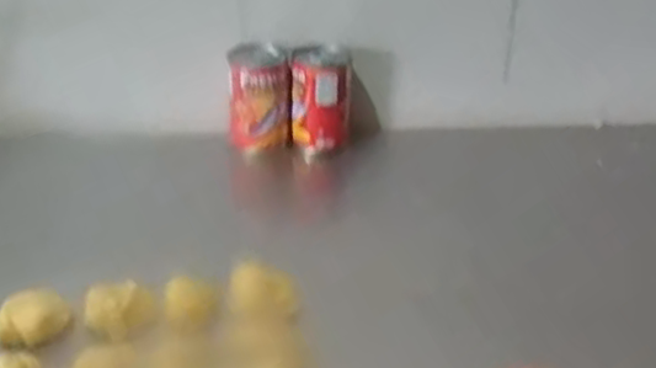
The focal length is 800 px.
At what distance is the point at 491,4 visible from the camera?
708 millimetres

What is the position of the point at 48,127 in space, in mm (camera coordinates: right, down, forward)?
(-257, -52, 733)

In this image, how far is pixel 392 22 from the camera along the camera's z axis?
724 mm

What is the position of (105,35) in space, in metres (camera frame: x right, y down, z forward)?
(-0.199, -0.133, 0.713)

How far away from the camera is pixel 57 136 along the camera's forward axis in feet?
2.416

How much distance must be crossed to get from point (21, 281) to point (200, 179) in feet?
0.620

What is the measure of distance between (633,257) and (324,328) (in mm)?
294

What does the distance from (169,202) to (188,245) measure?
45 millimetres

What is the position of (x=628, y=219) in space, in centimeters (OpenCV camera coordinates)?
(26.4, 3.1, 70.3)

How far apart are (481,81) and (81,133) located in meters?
0.373

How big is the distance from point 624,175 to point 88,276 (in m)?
0.507

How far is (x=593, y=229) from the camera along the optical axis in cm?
68.1

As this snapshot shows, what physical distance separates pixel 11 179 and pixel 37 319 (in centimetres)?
27.5

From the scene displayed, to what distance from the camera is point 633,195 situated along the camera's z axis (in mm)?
719

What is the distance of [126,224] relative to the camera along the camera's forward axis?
75.4 cm

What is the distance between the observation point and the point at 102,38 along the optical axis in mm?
715

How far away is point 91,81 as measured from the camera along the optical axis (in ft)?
2.385

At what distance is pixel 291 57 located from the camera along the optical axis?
2.257 feet
